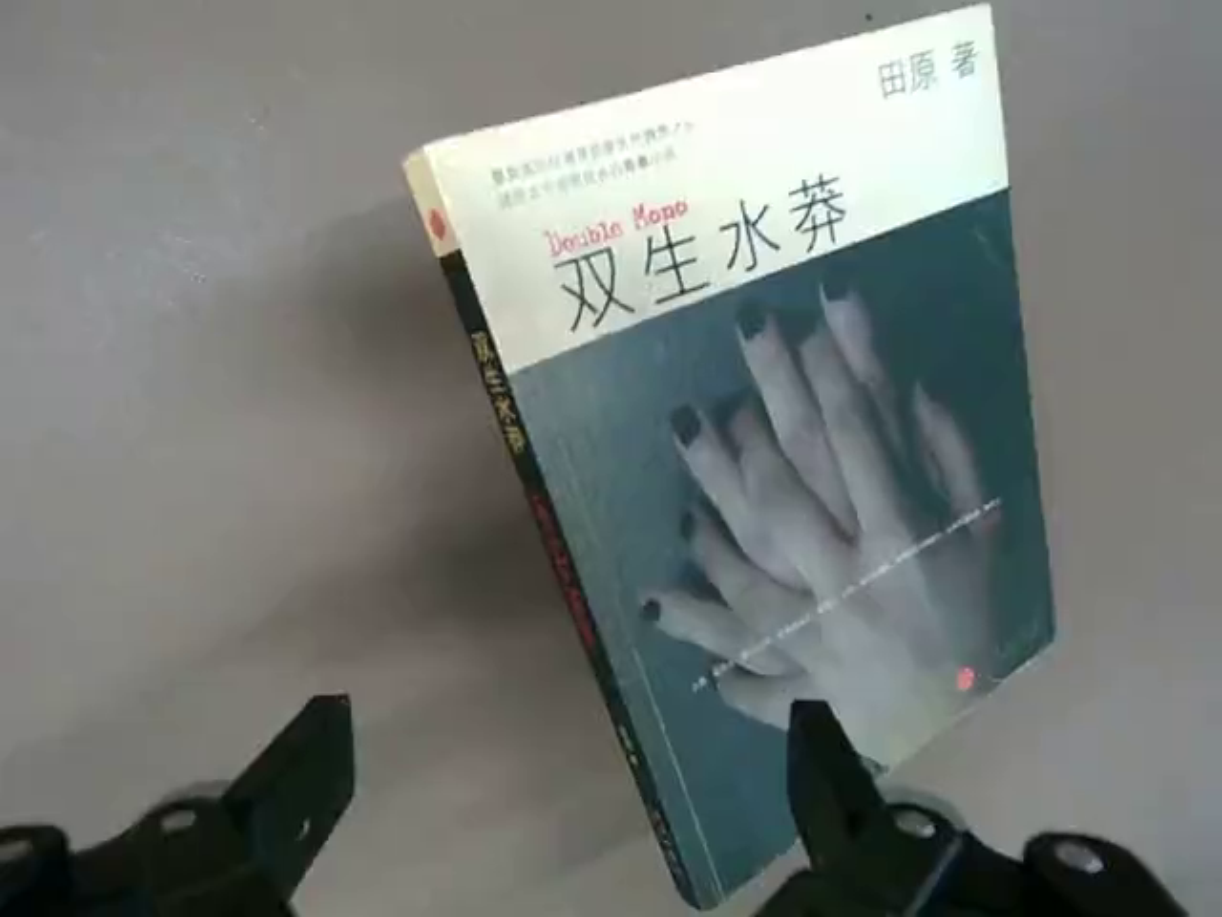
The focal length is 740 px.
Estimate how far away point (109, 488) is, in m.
0.178
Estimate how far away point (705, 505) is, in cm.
19.3
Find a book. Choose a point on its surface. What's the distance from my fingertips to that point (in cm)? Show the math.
Where the fingertips would meet: pixel (575, 709), depth ≈ 15.6 cm
Book: pixel (736, 281), depth ≈ 18.7 cm
Ahead = object depth - fingertip depth = 18.7 - 15.6 = 3.1 cm
Right of the fingertips ≈ 3.9 cm
Down from the fingertips ≈ -9.8 cm
Total distance = √(ahead² + right² + down²) = √(3.1² + 3.9² + (-9.8)²) = 11.0 cm
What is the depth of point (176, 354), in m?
0.176
